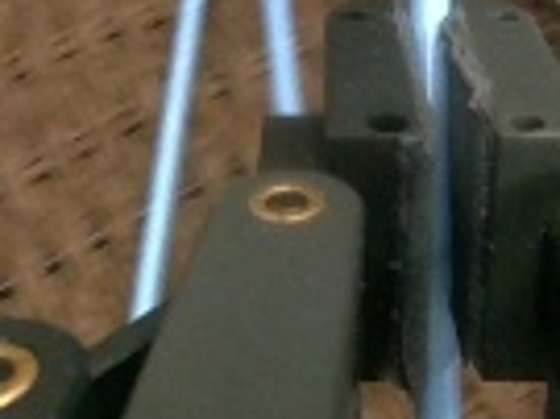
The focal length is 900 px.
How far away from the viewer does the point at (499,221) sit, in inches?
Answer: The point at (499,221) sits about 3.3 in away.
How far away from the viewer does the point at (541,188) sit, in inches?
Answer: The point at (541,188) sits about 3.3 in away.
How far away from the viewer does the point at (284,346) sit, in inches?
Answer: The point at (284,346) sits about 2.5 in away.
